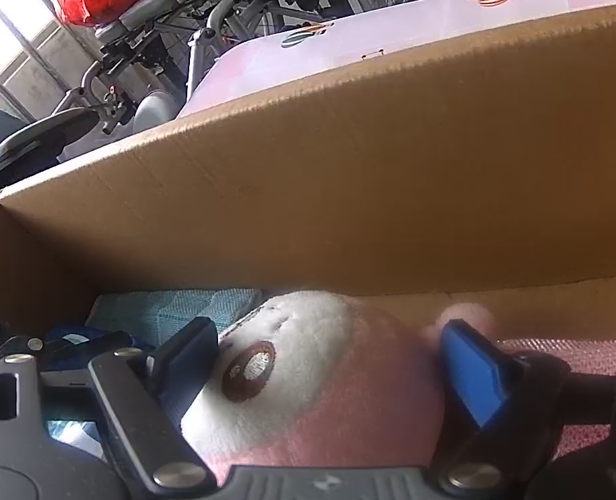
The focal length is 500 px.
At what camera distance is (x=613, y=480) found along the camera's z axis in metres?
0.052

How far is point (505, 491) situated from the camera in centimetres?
5.7

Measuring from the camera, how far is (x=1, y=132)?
3.754ft

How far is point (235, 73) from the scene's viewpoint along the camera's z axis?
0.493m

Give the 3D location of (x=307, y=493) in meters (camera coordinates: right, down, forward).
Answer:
(0.000, 0.031, 0.058)

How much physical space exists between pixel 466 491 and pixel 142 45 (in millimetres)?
1254

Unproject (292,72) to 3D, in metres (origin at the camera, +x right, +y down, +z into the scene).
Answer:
(-0.015, -0.163, 0.436)

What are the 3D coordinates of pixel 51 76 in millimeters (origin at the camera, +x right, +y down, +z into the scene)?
(-800, -523, 1323)

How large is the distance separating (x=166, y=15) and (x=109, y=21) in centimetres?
17.7

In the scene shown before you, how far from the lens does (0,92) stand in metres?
1.179

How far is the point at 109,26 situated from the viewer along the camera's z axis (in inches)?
36.31

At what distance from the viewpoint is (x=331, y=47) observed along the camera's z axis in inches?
17.02

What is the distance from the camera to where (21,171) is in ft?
2.478

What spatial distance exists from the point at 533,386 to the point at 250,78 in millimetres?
443

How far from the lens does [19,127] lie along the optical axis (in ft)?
3.929
